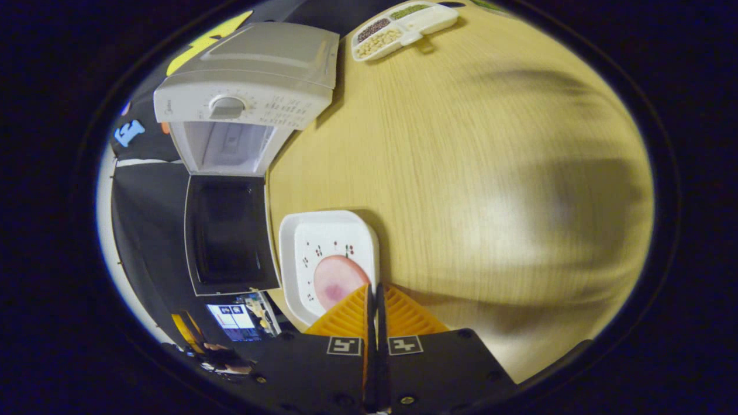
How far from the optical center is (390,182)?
138mm

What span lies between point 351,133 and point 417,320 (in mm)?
188

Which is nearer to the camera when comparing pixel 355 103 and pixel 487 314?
pixel 487 314

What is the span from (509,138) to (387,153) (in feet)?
0.298

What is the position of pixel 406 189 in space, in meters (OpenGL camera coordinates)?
(0.026, 0.015, -0.126)

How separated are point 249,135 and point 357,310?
513 millimetres

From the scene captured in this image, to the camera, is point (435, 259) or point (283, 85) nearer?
point (435, 259)

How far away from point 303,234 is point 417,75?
229 millimetres

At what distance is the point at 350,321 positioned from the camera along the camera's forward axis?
3.42 inches

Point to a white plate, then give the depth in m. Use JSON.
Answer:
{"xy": [326, 248], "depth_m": 0.190}

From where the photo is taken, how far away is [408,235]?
0.409ft

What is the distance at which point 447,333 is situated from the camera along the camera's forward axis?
0.195 feet

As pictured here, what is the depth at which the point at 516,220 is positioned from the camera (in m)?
0.072

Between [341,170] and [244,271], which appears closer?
[341,170]

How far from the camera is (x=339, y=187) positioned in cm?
19.2

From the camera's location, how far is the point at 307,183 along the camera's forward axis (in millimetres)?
259

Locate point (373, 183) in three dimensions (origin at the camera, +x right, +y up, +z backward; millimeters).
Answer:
(4, 22, -152)

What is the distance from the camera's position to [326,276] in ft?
0.576
